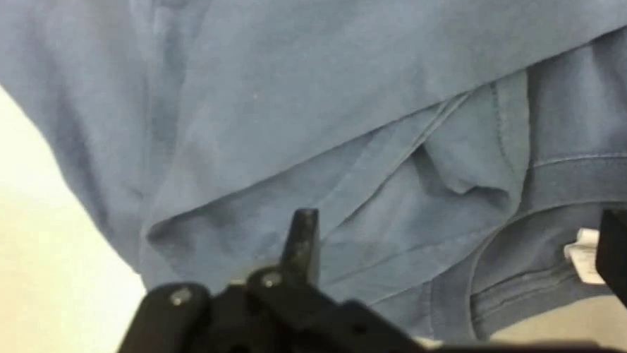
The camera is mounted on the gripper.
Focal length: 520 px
(1) Compare the depth of the point at [171, 1] and the t-shirt at [362, 31]. Which is farther?
Solution: the point at [171, 1]
(2) what is distance of the white tag at [582, 260] to the camera
A rough figure will do.
Solution: 233 mm
(3) Camera distance of the point at [147, 171]? A rough figure will do.
Solution: 261 mm
(4) In the actual world, the point at [549, 156] is how far from the white tag at [582, 260]? A rough figure will do.
Solution: 51 mm
(5) Distance from camera to the point at [274, 209]: does it exceed 300 mm?
Solution: no
(6) Checking: how far is the point at [549, 156] from my camera right now? A rough figure will do.
Solution: 235 mm
